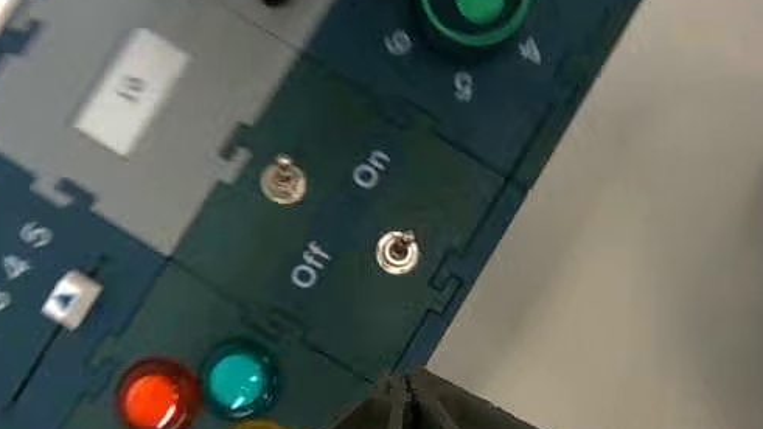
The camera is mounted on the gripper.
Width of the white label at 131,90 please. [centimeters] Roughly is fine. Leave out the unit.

3

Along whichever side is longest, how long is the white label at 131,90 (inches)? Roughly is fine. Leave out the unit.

2

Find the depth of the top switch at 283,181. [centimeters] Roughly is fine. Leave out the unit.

27

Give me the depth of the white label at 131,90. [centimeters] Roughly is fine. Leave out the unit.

27

